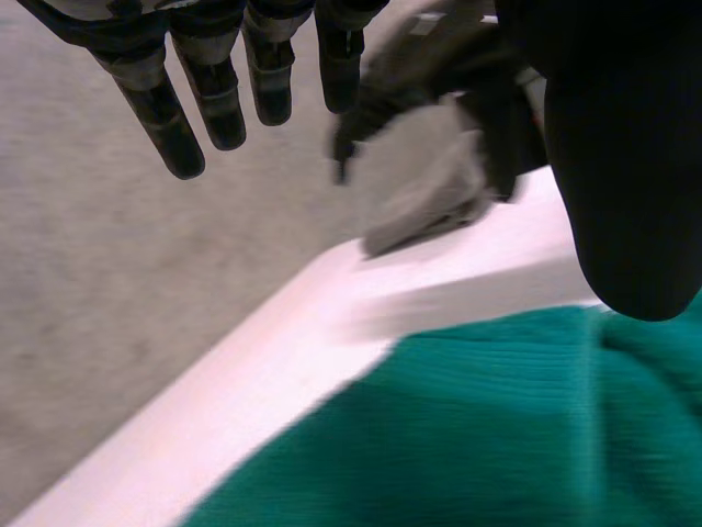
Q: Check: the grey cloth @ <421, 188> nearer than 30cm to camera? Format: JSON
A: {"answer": false}
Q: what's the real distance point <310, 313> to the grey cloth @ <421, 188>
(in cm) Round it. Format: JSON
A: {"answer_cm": 23}
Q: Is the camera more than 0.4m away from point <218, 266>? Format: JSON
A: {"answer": true}
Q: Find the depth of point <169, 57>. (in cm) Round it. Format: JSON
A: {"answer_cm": 78}
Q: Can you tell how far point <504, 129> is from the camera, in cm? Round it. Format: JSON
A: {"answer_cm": 25}
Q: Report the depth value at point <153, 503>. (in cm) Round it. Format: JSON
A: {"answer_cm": 36}
